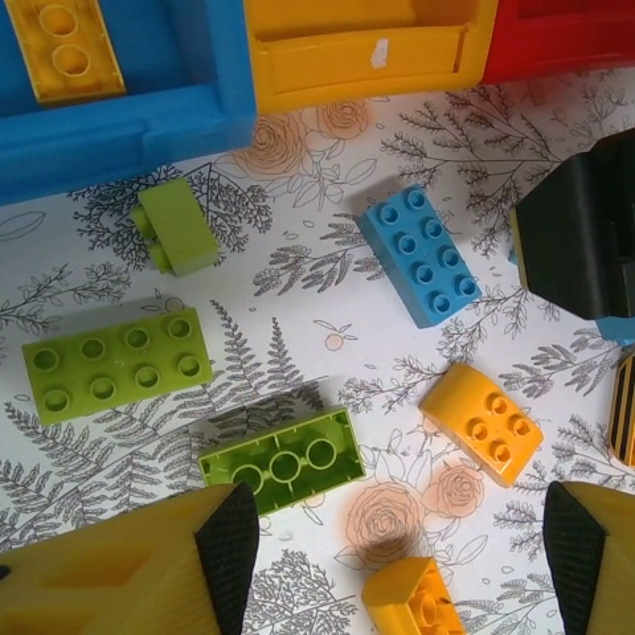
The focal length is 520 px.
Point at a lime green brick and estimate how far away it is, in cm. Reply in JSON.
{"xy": [281, 459], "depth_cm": 21.8}
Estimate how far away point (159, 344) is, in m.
0.205
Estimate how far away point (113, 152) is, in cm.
18.4
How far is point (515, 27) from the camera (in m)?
0.240
